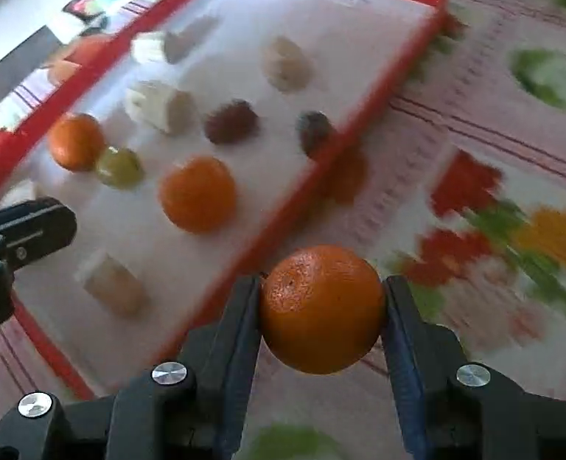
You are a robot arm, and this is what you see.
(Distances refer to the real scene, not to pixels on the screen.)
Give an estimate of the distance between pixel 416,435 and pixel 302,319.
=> Approx. 3.9 cm
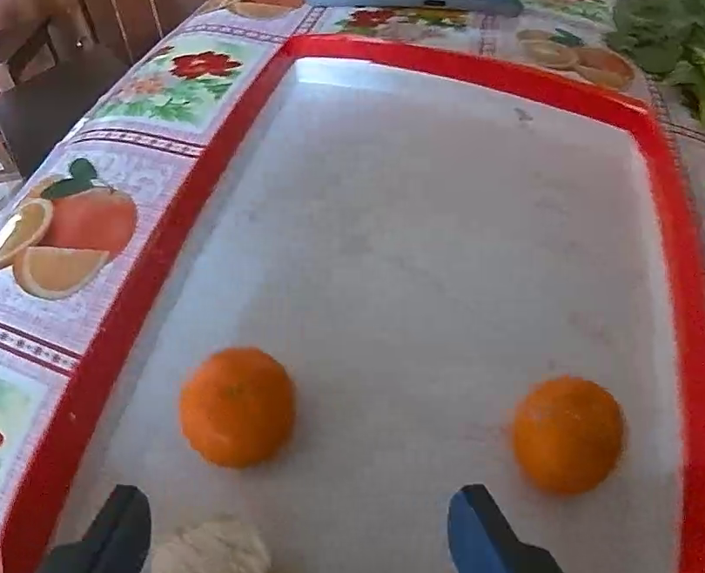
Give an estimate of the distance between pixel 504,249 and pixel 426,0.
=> Approx. 23.8 cm
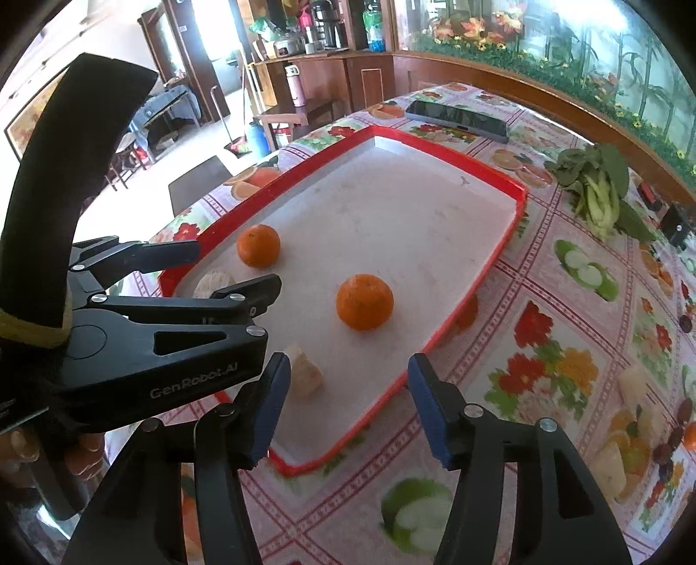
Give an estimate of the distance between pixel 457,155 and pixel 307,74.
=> Approx. 144.4 cm
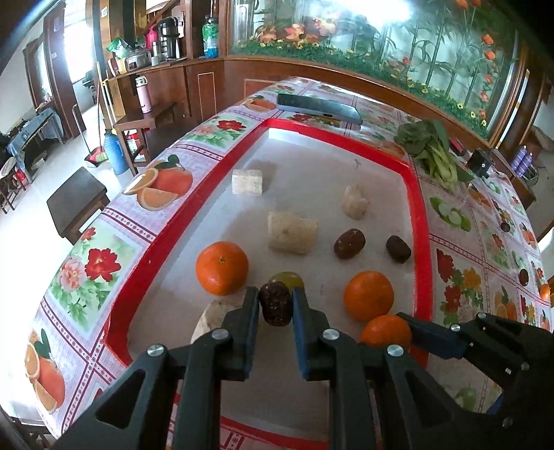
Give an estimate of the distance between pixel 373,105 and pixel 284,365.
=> Approx. 56.2 cm
